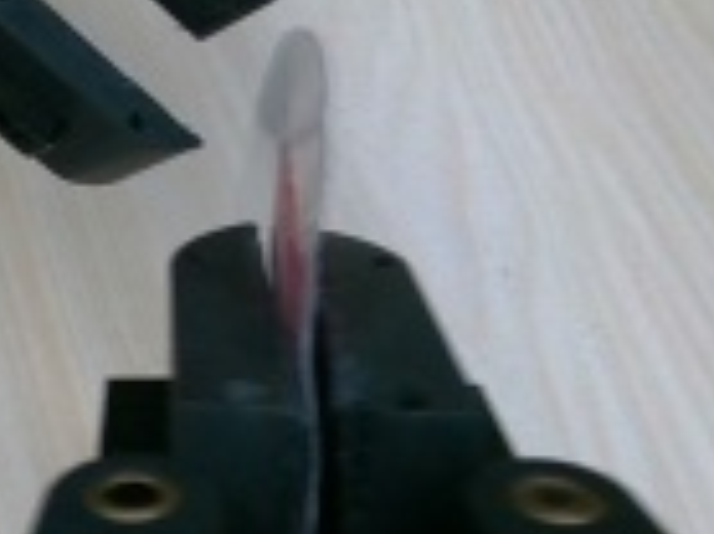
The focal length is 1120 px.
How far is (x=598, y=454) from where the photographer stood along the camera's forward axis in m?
0.30

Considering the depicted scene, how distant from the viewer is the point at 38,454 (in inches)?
10.36

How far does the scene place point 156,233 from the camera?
0.945 ft

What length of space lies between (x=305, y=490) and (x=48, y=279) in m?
0.21

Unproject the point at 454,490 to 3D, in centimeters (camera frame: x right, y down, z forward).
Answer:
(0.6, 1.5, 7.7)

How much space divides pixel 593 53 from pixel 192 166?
0.12m

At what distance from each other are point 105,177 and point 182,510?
11.5 centimetres

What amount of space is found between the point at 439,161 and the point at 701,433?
3.84 inches

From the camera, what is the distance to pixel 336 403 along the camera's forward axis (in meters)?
0.08

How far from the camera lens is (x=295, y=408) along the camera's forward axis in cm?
8.0

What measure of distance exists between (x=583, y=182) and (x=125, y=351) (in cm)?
13.5

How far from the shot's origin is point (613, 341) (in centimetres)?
30.7

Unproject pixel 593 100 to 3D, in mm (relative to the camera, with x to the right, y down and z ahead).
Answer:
(65, -47, 330)

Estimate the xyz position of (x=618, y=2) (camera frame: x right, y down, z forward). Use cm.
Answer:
(7.5, -7.8, 34.2)

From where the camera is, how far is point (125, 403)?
0.290 feet

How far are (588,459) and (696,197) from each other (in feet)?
0.27

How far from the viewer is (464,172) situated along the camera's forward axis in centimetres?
31.4

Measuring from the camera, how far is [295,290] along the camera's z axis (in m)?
0.10
